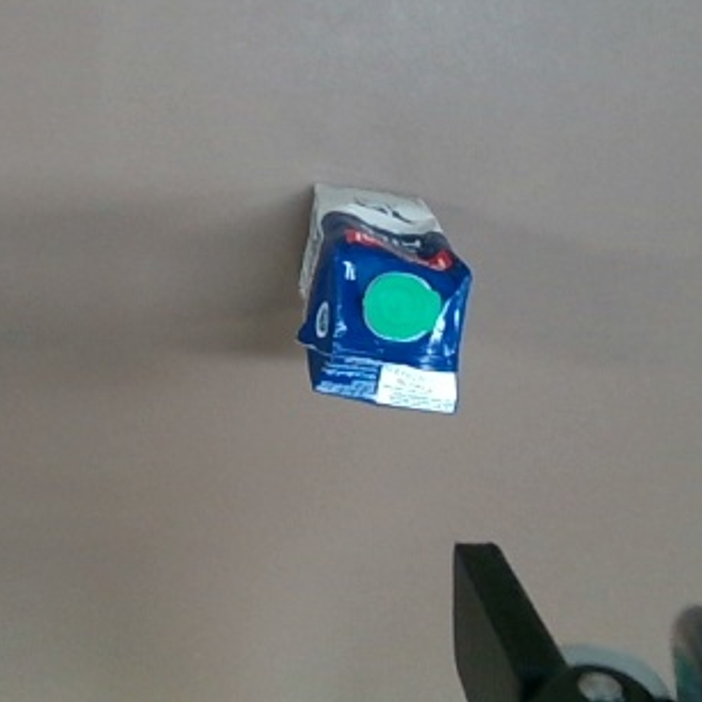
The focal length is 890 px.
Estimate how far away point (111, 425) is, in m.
0.64
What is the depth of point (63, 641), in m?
0.67
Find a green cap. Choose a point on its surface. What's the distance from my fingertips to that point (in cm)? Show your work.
Where the fingertips would meet: at (192, 560), depth ≈ 16.4 cm
Green cap: at (400, 303), depth ≈ 42.6 cm
Forward = object depth - fingertip depth = 42.6 - 16.4 = 26.2 cm
Right of the fingertips ≈ 8.2 cm
Down from the fingertips ≈ -2.8 cm
Total distance = √(forward² + right² + down²) = √(26.2² + 8.2² + (-2.8)²) = 27.6 cm
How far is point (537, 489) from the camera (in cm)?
64.3
